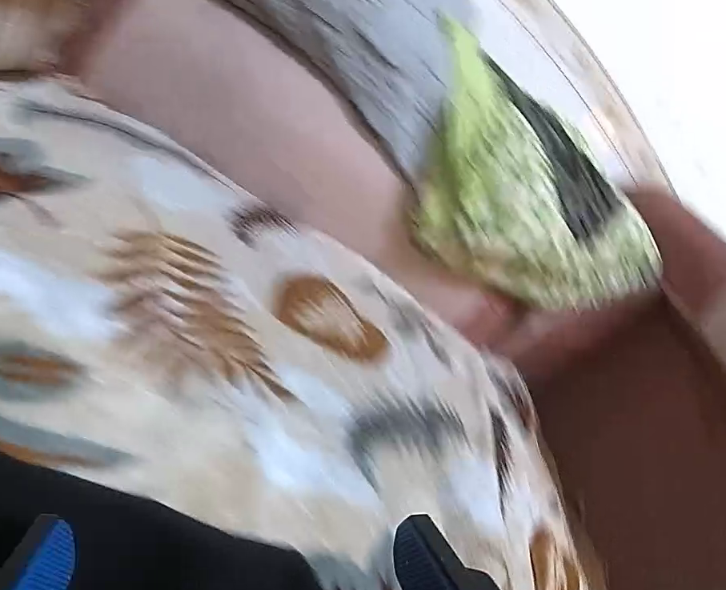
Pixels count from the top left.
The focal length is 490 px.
Prompt: Find which of the cream feather-patterned blanket at 98,248 and the spot at pixel 602,371 lies farther from the camera.
Response: The spot at pixel 602,371.

Prompt: Of the spot at pixel 135,110 and the spot at pixel 561,198, which sits deeper in the scene?
Response: The spot at pixel 561,198.

Prompt: I'm trying to tell which is farther from the camera, the spot at pixel 555,379 or the spot at pixel 525,103.
Response: The spot at pixel 555,379.

Prompt: What is the range offset of the spot at pixel 580,222 behind the spot at pixel 347,446 in centimeters?
Response: 36.7 cm.

Prompt: Using depth, how far is the cream feather-patterned blanket at 98,248 from the spot at pixel 555,379 in centimeters?
Response: 82.1 cm.

Prompt: Taking depth into account, what's the distance between the spot at pixel 525,103 and the spot at pixel 347,446 in centimeters?
Response: 62.7 cm.

Prompt: I'm wondering how far the spot at pixel 561,198 is from the spot at pixel 580,222. (Unit: centimeters)
Response: 5.1 cm.

Prompt: How far is the spot at pixel 602,371 from the spot at pixel 135,110 in centimeters?
Response: 83.4 cm.

